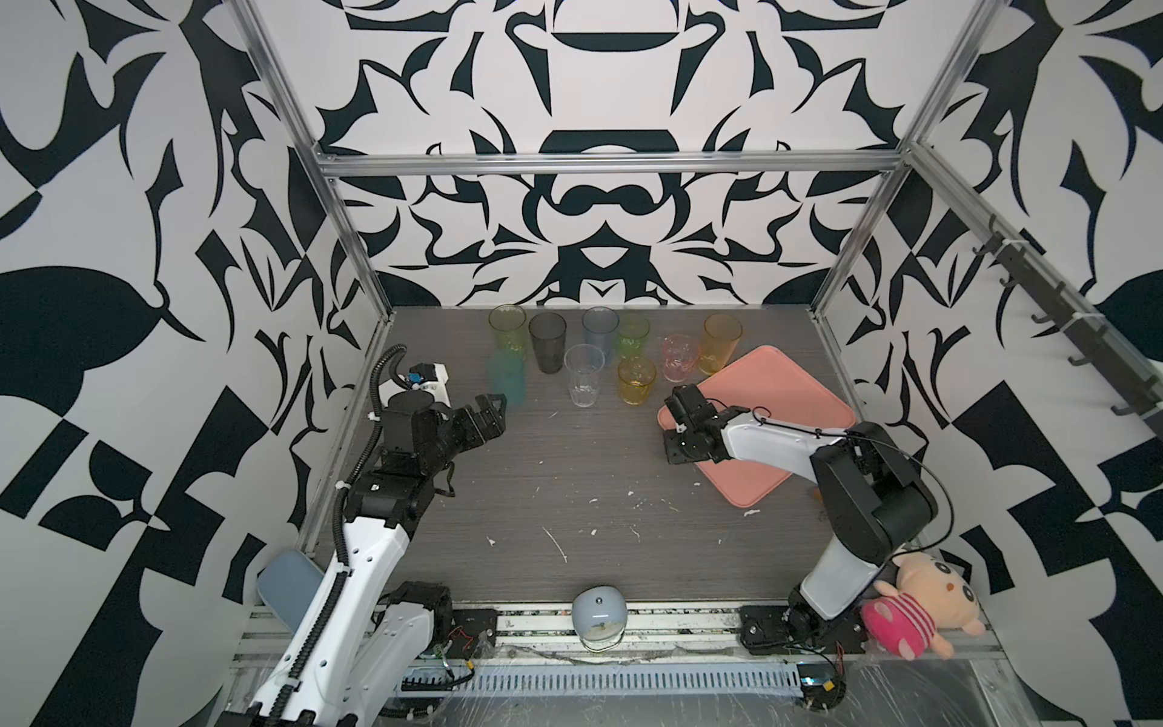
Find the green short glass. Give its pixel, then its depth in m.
(632, 329), 1.074 m
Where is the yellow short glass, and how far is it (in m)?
(635, 374), 1.046 m
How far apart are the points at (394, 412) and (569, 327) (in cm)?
51.7
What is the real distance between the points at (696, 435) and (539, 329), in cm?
44.9
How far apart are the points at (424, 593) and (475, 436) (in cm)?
23.7
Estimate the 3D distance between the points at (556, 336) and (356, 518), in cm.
57.7
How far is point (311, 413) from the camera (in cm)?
96.3
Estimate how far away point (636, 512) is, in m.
0.892
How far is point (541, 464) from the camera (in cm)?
95.6
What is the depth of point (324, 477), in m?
0.985
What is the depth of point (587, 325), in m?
1.019
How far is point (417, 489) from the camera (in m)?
0.548
